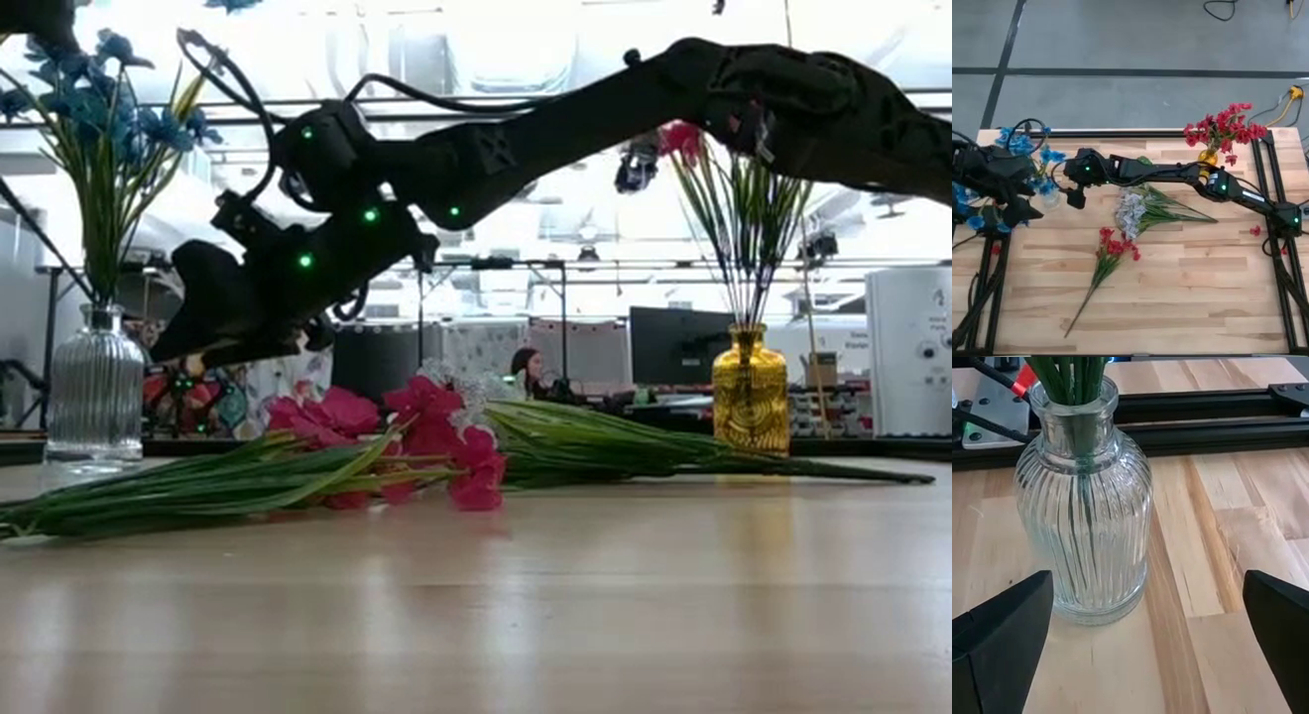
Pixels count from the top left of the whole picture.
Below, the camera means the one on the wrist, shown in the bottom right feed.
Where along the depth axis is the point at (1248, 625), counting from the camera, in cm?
19.1

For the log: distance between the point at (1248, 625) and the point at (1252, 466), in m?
0.150

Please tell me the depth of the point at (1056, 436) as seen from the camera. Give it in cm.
11.6

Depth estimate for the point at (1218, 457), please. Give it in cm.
28.7

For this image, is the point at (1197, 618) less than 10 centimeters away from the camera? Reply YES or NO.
NO

